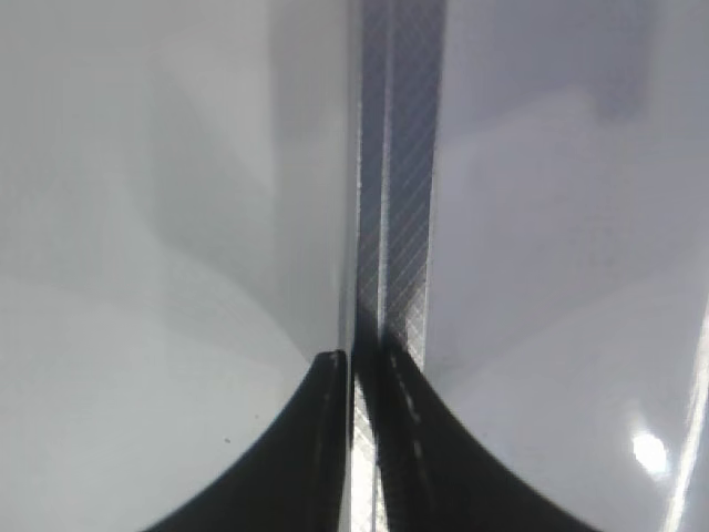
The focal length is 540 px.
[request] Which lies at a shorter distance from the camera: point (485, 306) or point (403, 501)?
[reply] Point (403, 501)
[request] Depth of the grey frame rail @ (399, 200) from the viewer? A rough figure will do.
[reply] 4 inches
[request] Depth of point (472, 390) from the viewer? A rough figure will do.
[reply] 5 inches
